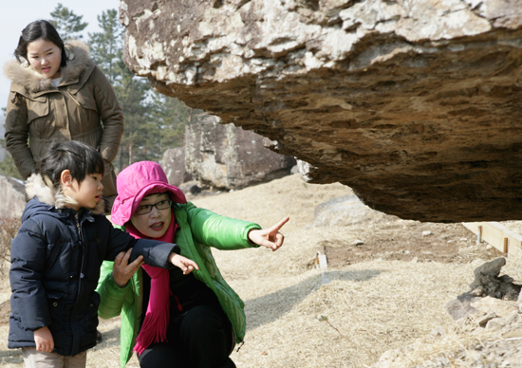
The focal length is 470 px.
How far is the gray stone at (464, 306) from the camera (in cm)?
306.6
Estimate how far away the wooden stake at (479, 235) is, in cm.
605.5
